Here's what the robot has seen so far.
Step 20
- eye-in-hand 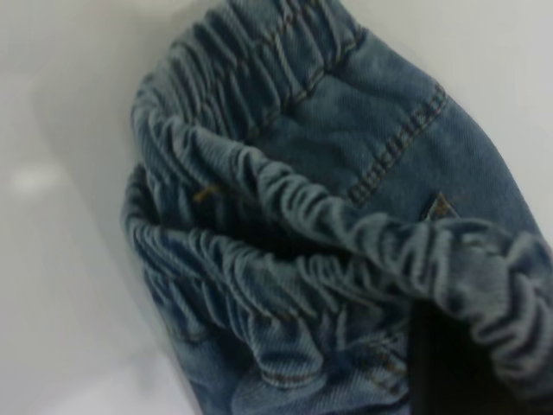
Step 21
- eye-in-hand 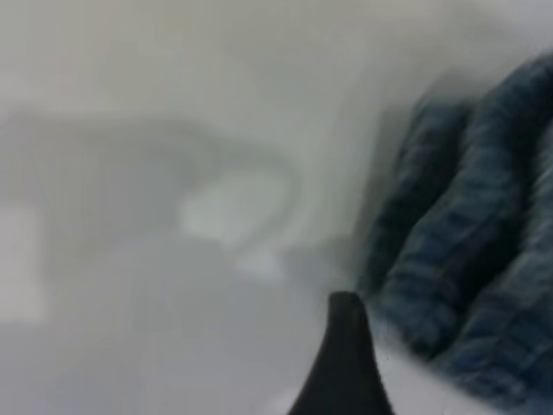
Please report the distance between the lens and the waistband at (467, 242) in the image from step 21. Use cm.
The camera is 17.2 cm from the waistband at (467, 242) in the image from step 21.
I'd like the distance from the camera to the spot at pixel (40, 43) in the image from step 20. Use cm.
Somewhere near 16.8 cm.
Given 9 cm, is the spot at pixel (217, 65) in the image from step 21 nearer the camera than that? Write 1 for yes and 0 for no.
0
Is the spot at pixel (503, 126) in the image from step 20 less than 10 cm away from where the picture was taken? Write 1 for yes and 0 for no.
0
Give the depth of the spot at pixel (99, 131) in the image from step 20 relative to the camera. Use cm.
The spot at pixel (99, 131) in the image from step 20 sits about 18.0 cm away.
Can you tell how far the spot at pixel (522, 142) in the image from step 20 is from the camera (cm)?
That's 28.5 cm.
